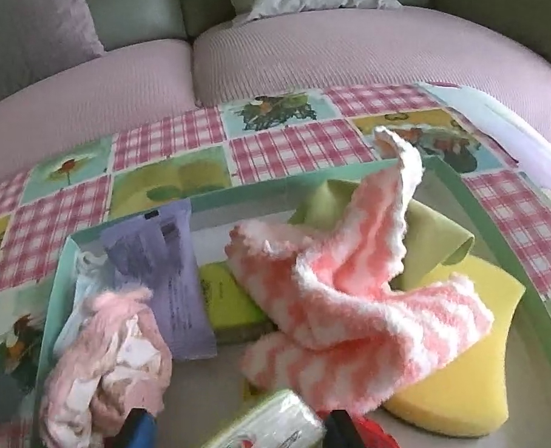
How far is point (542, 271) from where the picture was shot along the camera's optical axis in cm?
21.8

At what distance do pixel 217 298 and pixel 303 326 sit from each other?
59 millimetres

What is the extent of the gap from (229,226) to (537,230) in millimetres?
242

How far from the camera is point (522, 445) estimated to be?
0.139 meters

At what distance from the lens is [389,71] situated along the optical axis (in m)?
0.503

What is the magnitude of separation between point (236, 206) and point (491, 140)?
0.887 feet

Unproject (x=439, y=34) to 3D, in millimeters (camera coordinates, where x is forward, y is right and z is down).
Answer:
(632, 329, -400)

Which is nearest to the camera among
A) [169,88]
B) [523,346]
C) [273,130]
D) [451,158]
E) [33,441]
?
[33,441]

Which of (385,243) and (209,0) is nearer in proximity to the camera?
(385,243)

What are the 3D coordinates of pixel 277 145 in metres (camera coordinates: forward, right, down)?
(0.355, 0.003, -0.075)

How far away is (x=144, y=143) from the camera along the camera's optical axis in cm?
39.3

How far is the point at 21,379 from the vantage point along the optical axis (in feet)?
0.662

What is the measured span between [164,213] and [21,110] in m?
0.624

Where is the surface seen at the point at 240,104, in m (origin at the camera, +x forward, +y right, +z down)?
(0.426, -0.037, -0.143)

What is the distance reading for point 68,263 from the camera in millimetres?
243

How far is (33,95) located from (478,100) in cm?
81.3

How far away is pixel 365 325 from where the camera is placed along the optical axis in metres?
0.130

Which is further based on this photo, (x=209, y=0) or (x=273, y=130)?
(x=209, y=0)

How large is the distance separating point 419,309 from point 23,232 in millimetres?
359

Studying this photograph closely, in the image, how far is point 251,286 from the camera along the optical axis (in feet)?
0.625

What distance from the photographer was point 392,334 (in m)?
0.125

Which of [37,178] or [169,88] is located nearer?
[37,178]

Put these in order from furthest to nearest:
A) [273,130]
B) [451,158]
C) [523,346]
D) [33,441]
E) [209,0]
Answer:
[209,0]
[273,130]
[451,158]
[523,346]
[33,441]
